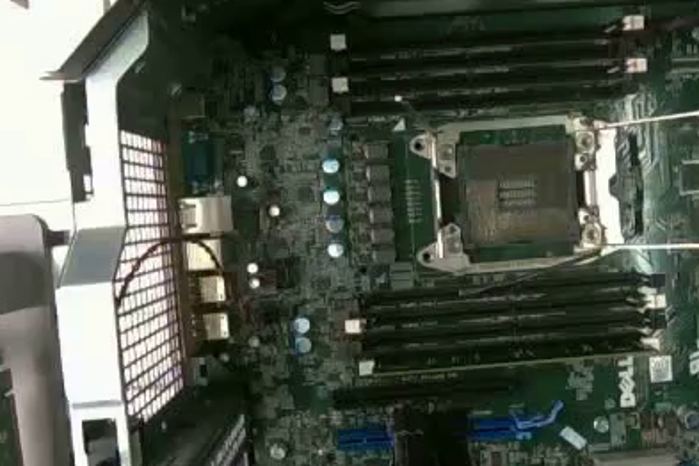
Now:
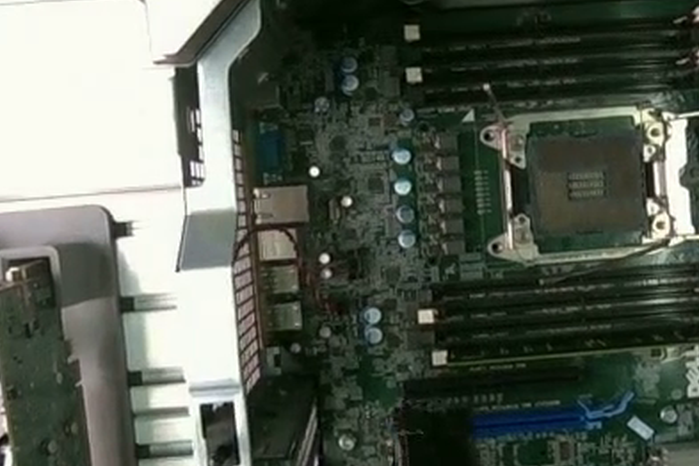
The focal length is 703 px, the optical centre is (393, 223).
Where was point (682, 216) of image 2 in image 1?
[612, 225]
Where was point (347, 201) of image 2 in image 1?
[275, 211]
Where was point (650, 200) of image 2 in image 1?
[581, 209]
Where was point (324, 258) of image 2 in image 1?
[252, 268]
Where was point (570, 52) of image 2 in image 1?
[500, 61]
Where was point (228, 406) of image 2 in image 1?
[111, 422]
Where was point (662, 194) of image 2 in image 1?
[593, 204]
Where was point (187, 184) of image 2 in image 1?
[78, 198]
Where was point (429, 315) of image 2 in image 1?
[356, 325]
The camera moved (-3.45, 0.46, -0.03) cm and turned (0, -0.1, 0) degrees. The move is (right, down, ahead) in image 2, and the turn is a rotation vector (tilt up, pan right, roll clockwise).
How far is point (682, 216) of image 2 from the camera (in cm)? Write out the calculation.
In image 1: (612, 225)
Lens distortion: small
Corrected for the turn = (612, 225) rotated by (0, 0.1, 0) degrees = (613, 225)
Disparity in x = 613 - 682 = -69 px
Pixels from centre = 613 - 393 = 220 px
Depth = (focal length * move right - pixels from centre * move ahead) / disparity = (703 * (-3.45) - 220 * (-0.03)) / (-69) = (-2425.35 - (-6.6)) / (-69) = -2418.75 / (-69) = 35.1 cm
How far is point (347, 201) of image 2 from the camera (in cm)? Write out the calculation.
In image 1: (275, 211)
Lens distortion: small
Corrected for the turn = (275, 211) rotated by (0, 0.1, 0) degrees = (276, 211)
Disparity in x = 276 - 347 = -71 px
Pixels from centre = 276 - 393 = -117 px
Depth = (focal length * move right - pixels from centre * move ahead) / disparity = (703 * (-3.45) - (-117) * (-0.03)) / (-71) = (-2425.35 - 3.51) / (-71) = -2428.86 / (-71) = 34.2 cm
